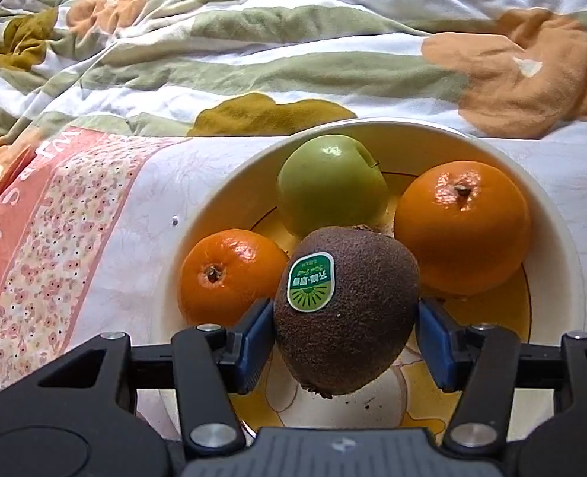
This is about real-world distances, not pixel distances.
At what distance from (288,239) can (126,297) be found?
116mm

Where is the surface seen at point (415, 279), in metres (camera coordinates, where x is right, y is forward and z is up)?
(0.038, 0.135, -0.013)

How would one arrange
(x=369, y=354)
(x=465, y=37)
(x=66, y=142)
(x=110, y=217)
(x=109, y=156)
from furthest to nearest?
(x=465, y=37)
(x=66, y=142)
(x=109, y=156)
(x=110, y=217)
(x=369, y=354)

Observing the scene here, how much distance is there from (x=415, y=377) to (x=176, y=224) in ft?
0.596

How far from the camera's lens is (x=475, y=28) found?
56.3 cm

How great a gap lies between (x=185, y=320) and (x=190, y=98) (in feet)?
1.801

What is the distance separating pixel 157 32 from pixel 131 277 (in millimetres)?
663

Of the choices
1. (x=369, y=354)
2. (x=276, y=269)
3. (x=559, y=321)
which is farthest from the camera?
(x=276, y=269)

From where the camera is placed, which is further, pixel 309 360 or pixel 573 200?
pixel 573 200

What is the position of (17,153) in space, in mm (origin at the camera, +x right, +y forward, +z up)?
(-582, 781, 162)

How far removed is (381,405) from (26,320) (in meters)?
0.267

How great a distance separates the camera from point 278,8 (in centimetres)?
69.4

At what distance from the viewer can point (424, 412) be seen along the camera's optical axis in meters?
0.181

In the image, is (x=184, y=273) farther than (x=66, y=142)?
No

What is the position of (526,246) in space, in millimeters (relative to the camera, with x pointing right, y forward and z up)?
(102, 175, -5)

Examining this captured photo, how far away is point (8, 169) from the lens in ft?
1.259

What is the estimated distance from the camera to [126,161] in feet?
1.135

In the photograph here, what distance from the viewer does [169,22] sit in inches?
32.24

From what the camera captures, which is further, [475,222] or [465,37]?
[465,37]

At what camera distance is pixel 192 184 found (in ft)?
0.998

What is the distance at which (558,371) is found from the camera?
81 millimetres

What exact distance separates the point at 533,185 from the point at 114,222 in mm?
278

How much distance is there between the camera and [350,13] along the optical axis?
63.8cm
